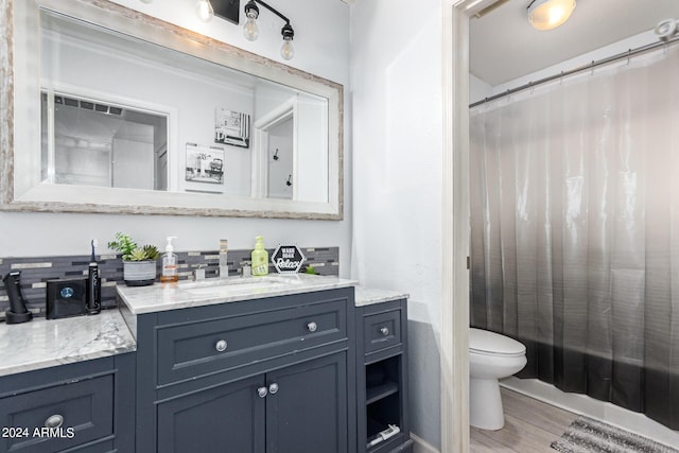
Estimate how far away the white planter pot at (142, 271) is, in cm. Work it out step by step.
Edges: (123, 273), (156, 273)
True span ≈ 12.4 cm
Span in pixels = 156 - 123 = 33 px
Focal length ≈ 330 px
Depth = focal length · true span / span in pixels = 330 · 12.4 / 33 = 124.0 cm
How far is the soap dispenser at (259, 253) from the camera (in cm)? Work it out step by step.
Edges: (260, 236), (259, 276)
True span ≈ 18.8 cm
Span in pixels = √((260 - 259)² + (276 - 236)²) = 40 px
Depth = focal length · true span / span in pixels = 330 · 18.8 / 40 = 155.1 cm
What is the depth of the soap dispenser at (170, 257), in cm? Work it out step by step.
Edges: (169, 236), (169, 282)
True span ≈ 18.3 cm
Span in pixels = 282 - 236 = 46 px
Depth = focal length · true span / span in pixels = 330 · 18.3 / 46 = 131.3 cm
